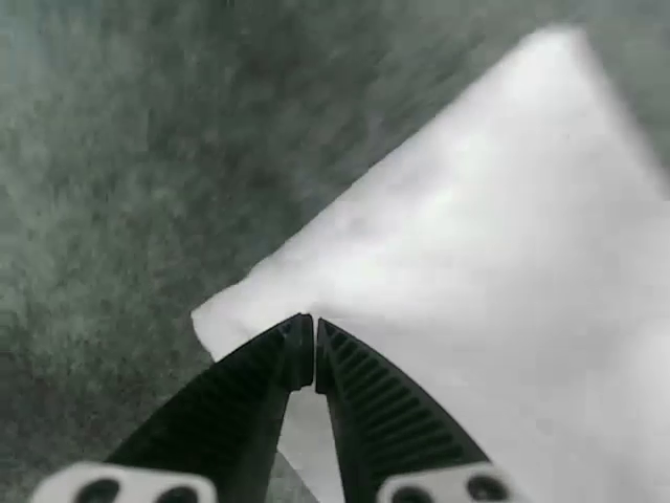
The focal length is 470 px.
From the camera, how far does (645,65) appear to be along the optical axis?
0.170 m

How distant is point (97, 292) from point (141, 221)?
0.029 meters

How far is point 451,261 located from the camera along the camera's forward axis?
0.553ft

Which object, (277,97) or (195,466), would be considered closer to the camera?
(195,466)

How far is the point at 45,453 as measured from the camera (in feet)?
0.540

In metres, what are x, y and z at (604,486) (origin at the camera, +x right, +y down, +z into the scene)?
(0.096, 0.087, 0.175)

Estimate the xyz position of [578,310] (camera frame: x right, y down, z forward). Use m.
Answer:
(0.084, 0.021, 0.171)

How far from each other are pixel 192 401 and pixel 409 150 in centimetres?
11.1

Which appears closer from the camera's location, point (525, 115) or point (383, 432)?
point (383, 432)

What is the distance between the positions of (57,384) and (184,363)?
0.044 meters

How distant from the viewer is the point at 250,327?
165 millimetres

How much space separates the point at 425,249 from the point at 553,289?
0.048m

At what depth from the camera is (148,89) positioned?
0.162 metres

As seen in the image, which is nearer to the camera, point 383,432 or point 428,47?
point 383,432

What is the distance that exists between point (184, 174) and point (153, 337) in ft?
0.190

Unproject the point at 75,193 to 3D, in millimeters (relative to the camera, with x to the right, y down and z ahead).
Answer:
(-92, -20, 162)

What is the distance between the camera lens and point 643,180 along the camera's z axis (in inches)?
6.74

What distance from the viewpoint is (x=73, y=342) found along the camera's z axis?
163mm

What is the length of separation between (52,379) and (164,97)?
105mm

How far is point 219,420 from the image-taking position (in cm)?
9.1

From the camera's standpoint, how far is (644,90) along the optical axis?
171 millimetres
